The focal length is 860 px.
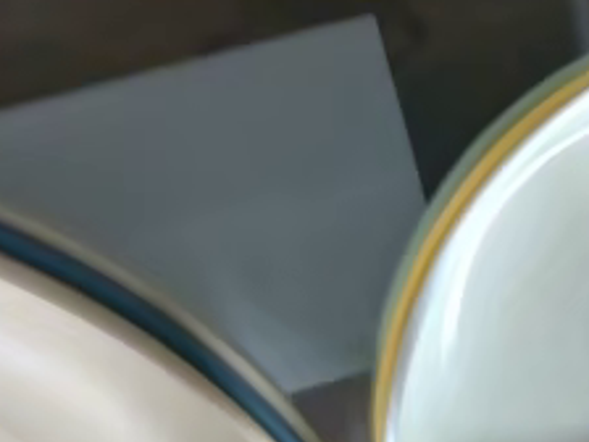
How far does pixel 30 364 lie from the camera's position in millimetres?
152

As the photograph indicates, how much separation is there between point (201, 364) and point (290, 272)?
61 mm

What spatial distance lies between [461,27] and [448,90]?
0.042ft

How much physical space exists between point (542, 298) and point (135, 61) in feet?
0.290

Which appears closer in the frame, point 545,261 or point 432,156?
point 545,261

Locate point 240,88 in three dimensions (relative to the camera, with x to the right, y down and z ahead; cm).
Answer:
(-0.9, -2.6, 17.3)

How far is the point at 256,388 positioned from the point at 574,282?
63mm

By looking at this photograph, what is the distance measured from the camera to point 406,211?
0.177 metres

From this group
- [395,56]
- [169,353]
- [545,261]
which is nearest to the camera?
[169,353]

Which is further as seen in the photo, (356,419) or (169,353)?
(356,419)

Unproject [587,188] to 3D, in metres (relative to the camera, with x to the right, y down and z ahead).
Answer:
(0.052, -0.006, 0.147)

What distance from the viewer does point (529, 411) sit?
0.501 feet

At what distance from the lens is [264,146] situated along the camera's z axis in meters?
0.175

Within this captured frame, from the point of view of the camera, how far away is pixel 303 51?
171 mm

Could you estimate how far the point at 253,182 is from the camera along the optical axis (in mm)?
177

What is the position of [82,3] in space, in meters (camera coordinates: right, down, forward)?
(-0.037, -0.040, 0.171)

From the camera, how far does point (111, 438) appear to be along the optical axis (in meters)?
0.159

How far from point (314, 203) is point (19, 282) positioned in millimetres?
72

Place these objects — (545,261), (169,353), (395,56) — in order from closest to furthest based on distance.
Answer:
(169,353) < (545,261) < (395,56)

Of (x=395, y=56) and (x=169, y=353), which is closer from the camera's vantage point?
(x=169, y=353)

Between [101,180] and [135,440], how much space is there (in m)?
0.051

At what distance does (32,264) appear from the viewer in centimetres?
11.6

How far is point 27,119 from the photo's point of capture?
0.175 m
